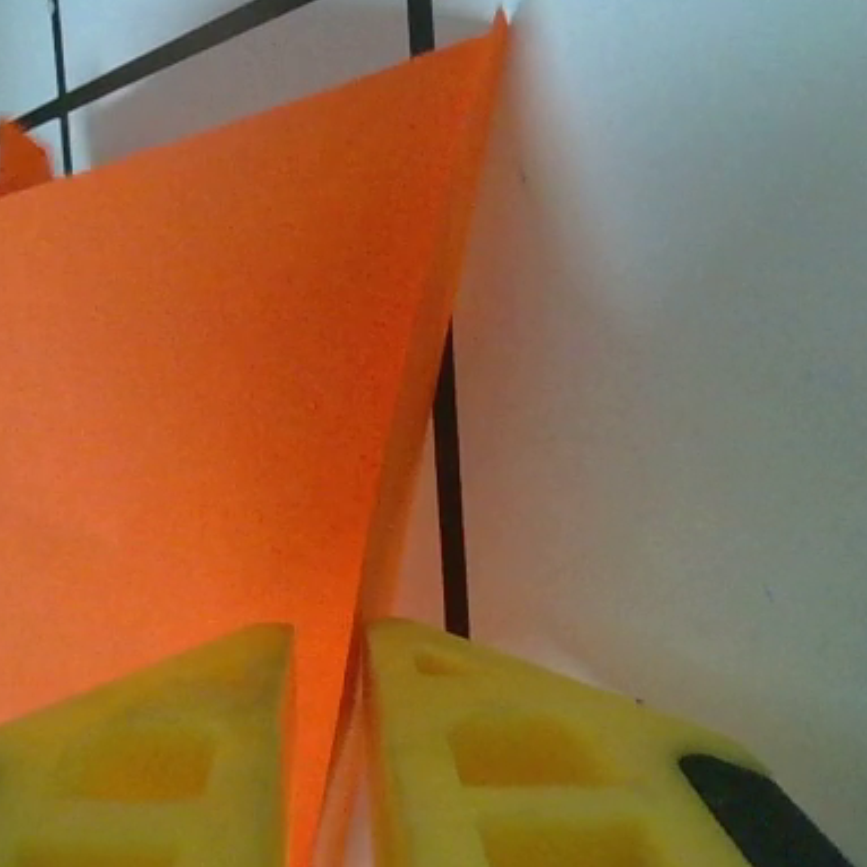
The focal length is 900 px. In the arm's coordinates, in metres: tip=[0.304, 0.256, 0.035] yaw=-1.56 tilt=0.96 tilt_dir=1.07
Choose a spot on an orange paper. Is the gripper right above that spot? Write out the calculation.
Orange paper: pixel (109, 408)
Going straight down, the gripper lands at: (477, 614)
Error right in the image ≈ -0.033 m
Error up in the image ≈ 0.024 m
Image right, in the arm's axes = (cos(yaw), sin(yaw)) = (cos(-1.56), sin(-1.56)) = (0.011, -1.000)
Image up, in the arm's axes = (-sin(yaw), cos(yaw)) = (1.000, 0.011)
Move = error right × image right + error up × image up = -0.033 × (0.011, -1.000) + 0.024 × (1.000, 0.011) = (0.024, 0.033) m
Goal = tip + move = (0.304, 0.256) + (0.024, 0.033) = (0.328, 0.289) m
Length of the move = √(0.024² + 0.033²) = 0.041 m
Lined up (within 0.02 m)? 0.041 ≥ 0.02, so no
